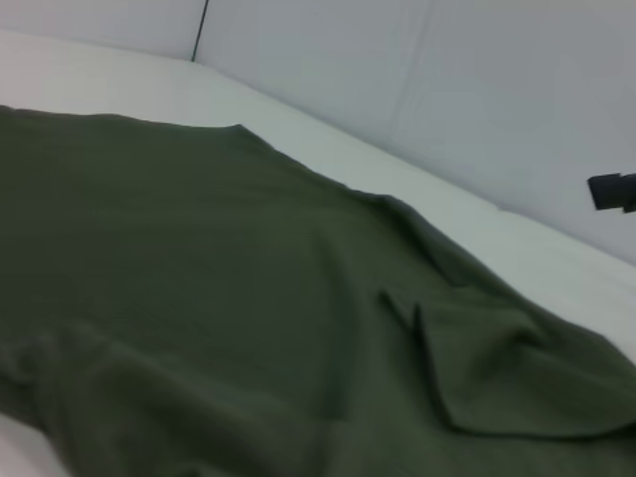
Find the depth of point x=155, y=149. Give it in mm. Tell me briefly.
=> It's roughly 741 mm from the lens.
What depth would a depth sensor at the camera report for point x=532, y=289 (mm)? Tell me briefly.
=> Roughly 705 mm.
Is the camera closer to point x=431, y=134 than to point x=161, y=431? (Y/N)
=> N.
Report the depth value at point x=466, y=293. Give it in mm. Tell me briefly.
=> Approximately 603 mm.
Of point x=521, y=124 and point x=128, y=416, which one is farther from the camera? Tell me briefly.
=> I think point x=521, y=124.
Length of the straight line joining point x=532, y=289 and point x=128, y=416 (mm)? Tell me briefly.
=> Just about 480 mm.
